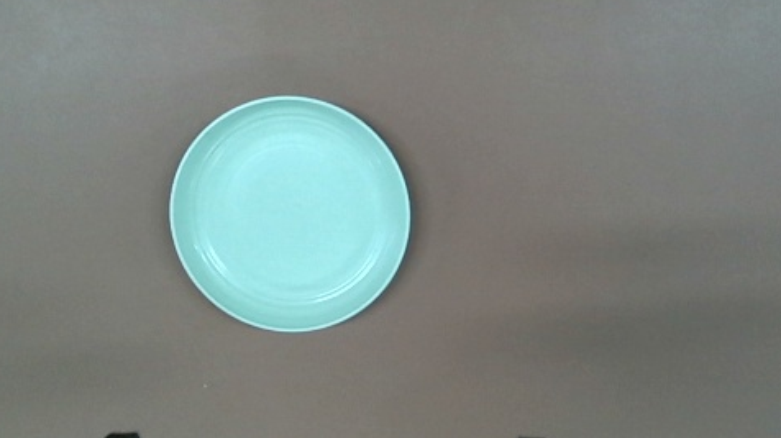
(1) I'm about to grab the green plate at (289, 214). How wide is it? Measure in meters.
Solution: 0.201 meters.
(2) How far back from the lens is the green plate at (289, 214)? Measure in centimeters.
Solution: 54.5 centimeters.
